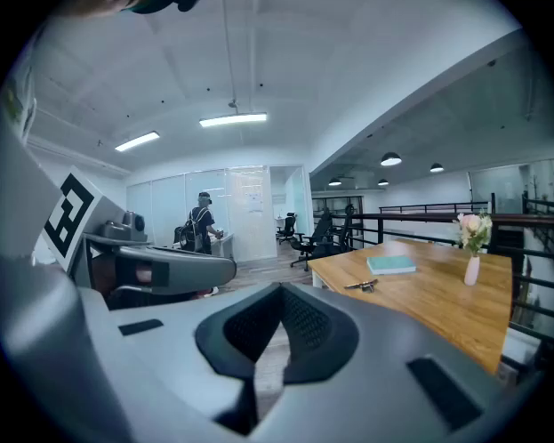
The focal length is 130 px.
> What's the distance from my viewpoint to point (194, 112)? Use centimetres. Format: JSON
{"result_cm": 209.1}
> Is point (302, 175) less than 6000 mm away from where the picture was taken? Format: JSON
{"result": true}
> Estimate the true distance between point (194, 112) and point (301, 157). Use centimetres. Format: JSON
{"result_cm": 273.2}
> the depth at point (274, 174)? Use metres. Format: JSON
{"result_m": 3.827}
